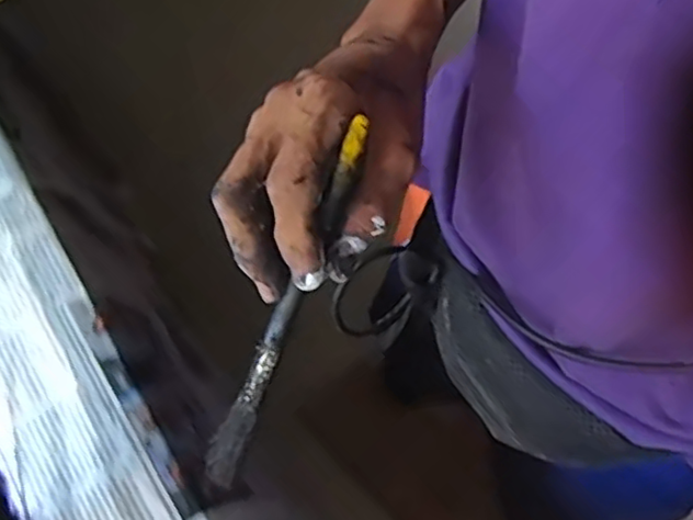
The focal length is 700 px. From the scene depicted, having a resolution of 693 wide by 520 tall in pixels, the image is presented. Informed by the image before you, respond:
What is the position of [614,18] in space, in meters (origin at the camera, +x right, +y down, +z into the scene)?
(0.101, -0.091, 0.263)

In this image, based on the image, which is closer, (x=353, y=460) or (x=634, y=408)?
(x=634, y=408)

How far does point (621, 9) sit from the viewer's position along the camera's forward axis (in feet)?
0.85

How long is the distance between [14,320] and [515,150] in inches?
11.63

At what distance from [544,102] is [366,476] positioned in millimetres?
785

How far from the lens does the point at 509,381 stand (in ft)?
1.35

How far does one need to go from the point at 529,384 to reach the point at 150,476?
0.21 metres

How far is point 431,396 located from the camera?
1.05 metres

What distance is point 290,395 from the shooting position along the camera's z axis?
100.5 centimetres

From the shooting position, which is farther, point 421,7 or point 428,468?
point 428,468

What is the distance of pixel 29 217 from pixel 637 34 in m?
0.35

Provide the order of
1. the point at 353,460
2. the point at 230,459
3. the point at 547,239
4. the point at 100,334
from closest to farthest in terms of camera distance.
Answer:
the point at 230,459, the point at 547,239, the point at 100,334, the point at 353,460

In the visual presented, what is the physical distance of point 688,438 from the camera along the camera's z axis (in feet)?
1.21

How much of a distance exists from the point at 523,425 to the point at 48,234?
0.31m

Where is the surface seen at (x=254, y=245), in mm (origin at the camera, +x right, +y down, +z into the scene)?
(-35, -6, 272)

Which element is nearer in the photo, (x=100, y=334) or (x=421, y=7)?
(x=421, y=7)

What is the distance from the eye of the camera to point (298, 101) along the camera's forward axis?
0.27 m

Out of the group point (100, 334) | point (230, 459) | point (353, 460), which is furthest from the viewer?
point (353, 460)

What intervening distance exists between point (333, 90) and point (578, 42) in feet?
0.35

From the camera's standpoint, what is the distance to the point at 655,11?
24.6cm

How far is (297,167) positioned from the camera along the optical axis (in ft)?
0.82

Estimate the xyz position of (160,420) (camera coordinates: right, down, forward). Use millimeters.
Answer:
(-103, 89, 390)

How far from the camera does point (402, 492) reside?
1.02 m
